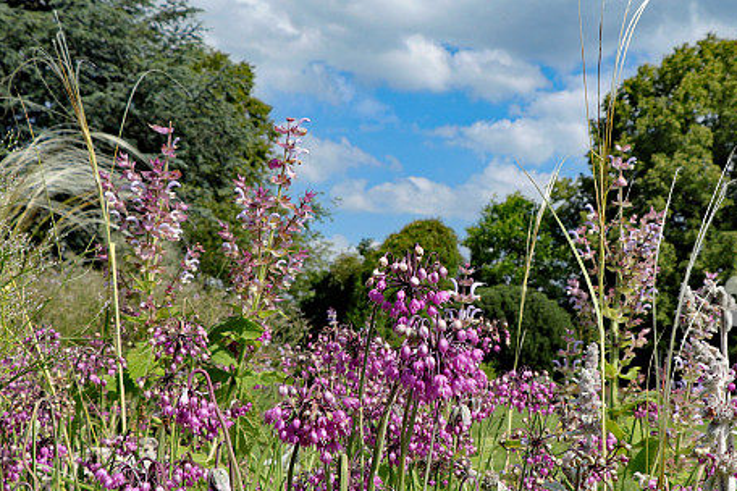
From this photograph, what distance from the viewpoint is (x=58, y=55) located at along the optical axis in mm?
3707

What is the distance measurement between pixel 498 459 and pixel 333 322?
3.00 meters

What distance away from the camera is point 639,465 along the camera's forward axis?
10.3ft

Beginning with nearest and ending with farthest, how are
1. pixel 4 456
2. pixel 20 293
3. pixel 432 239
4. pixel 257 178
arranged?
pixel 4 456, pixel 20 293, pixel 432 239, pixel 257 178

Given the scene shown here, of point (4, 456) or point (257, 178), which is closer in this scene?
point (4, 456)

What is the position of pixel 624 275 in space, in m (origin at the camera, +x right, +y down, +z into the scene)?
(1.35, 0.16, 4.19)

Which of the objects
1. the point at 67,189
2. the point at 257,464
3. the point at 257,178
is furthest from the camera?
the point at 257,178

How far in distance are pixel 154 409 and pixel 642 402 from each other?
2171 mm

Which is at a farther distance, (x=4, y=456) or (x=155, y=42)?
(x=155, y=42)

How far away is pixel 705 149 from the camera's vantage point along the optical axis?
71.8ft

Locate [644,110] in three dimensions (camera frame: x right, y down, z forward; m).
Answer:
(8.09, -3.95, 23.64)

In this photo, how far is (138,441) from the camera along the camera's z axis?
2.73 m

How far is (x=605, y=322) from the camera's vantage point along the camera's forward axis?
463 cm

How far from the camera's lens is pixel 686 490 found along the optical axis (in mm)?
2336

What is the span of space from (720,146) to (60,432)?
74.3 ft

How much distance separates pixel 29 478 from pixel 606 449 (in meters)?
2.20

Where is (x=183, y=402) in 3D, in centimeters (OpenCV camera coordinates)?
(-51, 44, 227)

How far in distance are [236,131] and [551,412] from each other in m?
22.8

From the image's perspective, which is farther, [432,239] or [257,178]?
[257,178]

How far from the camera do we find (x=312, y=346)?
5100mm

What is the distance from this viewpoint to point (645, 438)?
310 centimetres

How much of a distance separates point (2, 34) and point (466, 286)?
2291 centimetres

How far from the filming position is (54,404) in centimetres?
332
